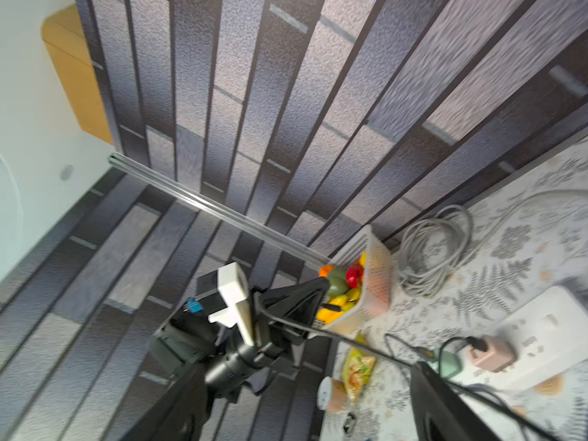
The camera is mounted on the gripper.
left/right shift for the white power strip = 305 mm to the right
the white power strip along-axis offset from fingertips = 181 mm
